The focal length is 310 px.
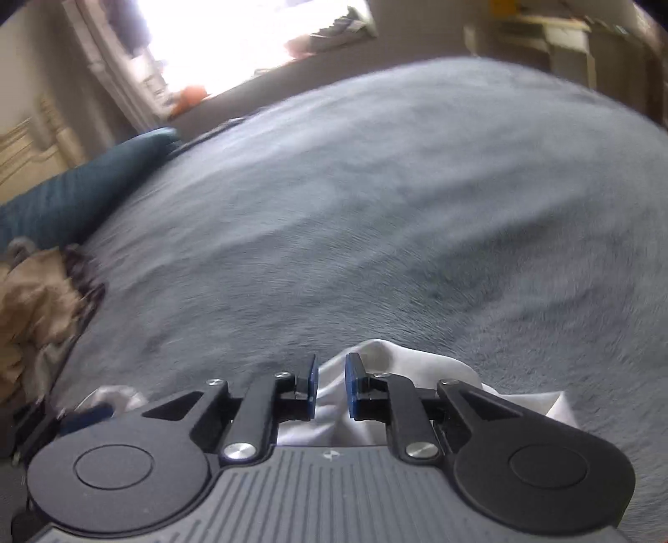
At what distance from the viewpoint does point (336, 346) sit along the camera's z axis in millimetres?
205

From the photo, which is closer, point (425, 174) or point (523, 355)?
point (523, 355)

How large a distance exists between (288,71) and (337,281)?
1712 millimetres

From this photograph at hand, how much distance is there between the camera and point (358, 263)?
0.822 ft

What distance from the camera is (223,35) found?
1685 mm

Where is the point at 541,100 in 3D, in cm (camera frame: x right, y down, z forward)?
(36.8, -33.0, 38.2)

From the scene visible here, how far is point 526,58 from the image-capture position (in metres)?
1.020

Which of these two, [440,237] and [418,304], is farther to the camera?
[440,237]

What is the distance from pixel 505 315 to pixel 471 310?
0.022m

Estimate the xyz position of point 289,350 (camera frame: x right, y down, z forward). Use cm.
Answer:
(-3.0, 4.4, 21.5)

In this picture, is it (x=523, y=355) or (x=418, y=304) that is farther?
(x=418, y=304)

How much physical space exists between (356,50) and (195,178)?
134.9cm

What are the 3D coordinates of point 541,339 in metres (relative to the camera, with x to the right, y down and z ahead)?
(0.124, 0.030, 0.153)

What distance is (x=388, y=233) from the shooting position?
264 millimetres

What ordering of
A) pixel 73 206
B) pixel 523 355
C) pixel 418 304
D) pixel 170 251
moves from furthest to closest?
1. pixel 73 206
2. pixel 170 251
3. pixel 418 304
4. pixel 523 355

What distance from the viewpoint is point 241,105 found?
1.546 meters

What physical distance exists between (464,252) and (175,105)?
6.987 feet

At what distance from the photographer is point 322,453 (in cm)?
5.7

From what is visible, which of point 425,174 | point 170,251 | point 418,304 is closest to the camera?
point 418,304

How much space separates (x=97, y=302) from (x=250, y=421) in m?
0.488

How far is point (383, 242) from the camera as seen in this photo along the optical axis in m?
0.257

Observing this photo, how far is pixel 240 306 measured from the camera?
0.266 m

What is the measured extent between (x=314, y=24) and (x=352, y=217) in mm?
2284
